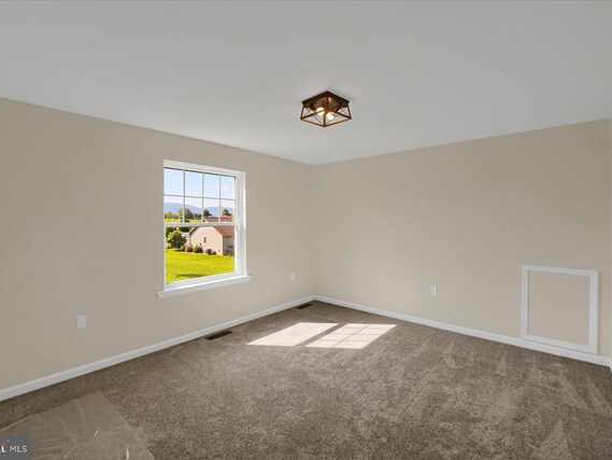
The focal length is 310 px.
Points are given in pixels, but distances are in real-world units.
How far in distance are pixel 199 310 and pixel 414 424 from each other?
264cm

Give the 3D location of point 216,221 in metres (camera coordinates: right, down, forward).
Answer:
(-1.20, -0.12, 4.13)

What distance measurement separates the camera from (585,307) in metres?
3.14

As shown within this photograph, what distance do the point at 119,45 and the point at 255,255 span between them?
3.10m

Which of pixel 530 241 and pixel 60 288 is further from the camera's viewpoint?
pixel 530 241

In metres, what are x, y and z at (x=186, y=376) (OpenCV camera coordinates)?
(-1.10, 1.34, 2.83)

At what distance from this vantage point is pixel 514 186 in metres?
3.51

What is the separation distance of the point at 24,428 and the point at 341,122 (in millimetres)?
3384

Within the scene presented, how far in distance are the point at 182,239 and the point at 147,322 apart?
3.30 ft

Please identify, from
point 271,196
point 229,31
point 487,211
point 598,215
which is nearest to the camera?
point 229,31

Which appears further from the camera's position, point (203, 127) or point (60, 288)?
point (203, 127)

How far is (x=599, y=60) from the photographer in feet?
6.38

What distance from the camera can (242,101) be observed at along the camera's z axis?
2.54 metres

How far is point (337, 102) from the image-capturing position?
2.46 meters

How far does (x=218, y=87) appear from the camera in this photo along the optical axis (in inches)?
89.8

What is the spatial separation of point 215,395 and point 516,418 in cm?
227

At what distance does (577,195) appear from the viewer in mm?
3149

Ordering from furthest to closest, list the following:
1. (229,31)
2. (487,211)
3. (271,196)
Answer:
(271,196) → (487,211) → (229,31)

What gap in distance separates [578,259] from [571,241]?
179 mm

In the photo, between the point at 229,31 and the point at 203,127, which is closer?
the point at 229,31

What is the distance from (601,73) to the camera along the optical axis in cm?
212

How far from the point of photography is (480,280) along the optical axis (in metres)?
3.78

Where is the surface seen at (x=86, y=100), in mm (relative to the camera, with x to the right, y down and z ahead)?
(-1792, -1053, 2498)
